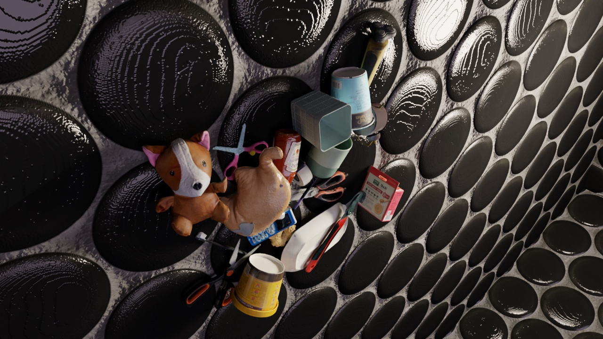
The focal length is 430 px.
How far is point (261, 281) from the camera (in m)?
1.001
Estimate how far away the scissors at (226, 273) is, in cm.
106.4
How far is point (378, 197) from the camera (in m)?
1.228
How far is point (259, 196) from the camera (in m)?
0.882
